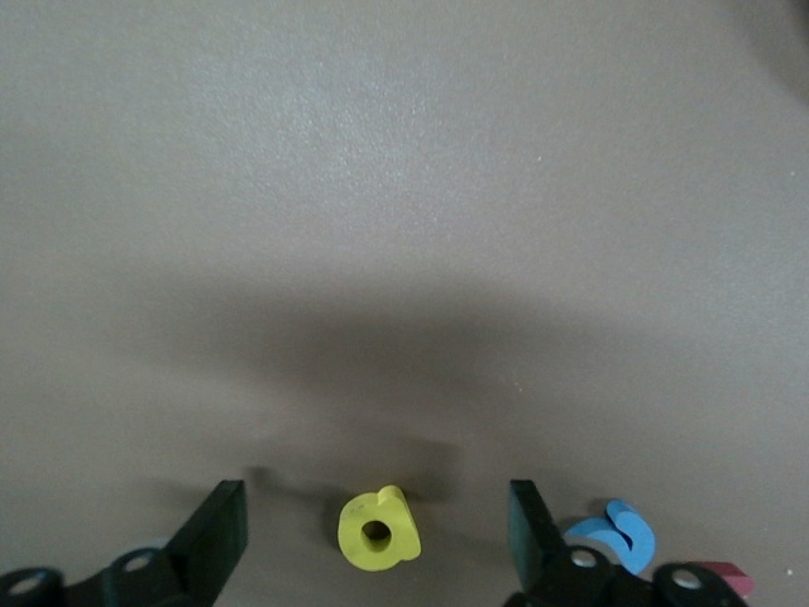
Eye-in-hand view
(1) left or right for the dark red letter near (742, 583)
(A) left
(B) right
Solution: B
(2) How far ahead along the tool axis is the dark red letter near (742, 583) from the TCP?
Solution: 0.3 inches
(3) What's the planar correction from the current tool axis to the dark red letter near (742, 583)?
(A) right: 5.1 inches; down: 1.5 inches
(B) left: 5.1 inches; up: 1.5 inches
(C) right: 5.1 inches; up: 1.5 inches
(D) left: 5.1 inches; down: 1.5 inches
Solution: A
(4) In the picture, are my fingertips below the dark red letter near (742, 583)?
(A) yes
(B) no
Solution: B
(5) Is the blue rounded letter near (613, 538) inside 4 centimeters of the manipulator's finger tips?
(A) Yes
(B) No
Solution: B
